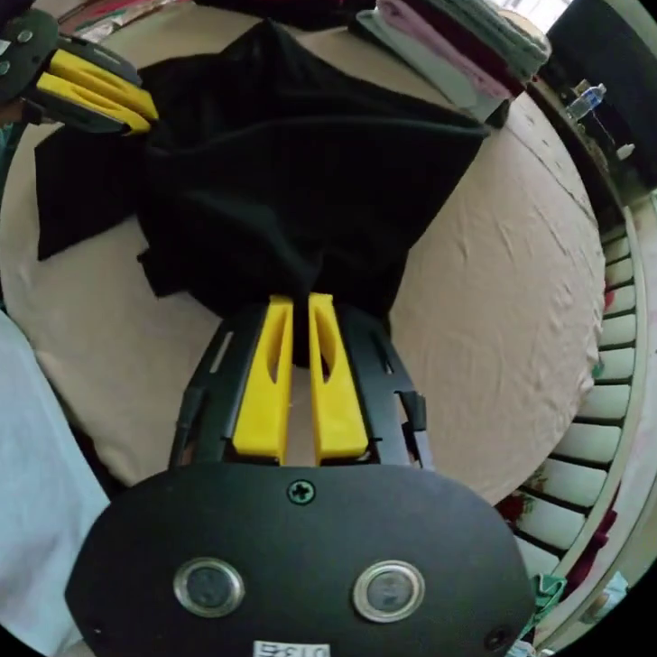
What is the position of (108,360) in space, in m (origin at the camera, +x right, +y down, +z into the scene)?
(-0.215, 0.039, 0.192)

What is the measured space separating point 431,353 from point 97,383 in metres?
0.357

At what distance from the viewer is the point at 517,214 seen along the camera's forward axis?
34.4cm

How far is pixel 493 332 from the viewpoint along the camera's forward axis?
0.991 ft

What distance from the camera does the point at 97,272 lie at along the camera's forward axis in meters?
0.193

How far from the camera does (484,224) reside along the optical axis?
0.314 meters

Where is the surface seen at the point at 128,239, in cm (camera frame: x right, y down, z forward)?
(-20.9, -8.9, 20.2)

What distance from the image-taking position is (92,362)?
0.612ft

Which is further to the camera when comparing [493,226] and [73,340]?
[493,226]

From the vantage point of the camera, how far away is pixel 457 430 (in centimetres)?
28.0

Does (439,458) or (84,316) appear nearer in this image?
(84,316)

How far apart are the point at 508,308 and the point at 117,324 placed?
0.478 metres

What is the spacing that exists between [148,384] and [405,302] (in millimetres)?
274

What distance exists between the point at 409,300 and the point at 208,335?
0.682ft

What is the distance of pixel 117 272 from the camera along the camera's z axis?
0.651 feet

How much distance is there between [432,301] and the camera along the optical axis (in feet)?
0.912

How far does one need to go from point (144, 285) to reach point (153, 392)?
104 mm

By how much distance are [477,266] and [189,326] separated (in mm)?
349

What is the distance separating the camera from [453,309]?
286mm

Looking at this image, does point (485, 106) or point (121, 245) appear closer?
point (121, 245)

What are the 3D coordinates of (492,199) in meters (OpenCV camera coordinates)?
(0.267, -0.192, 0.326)
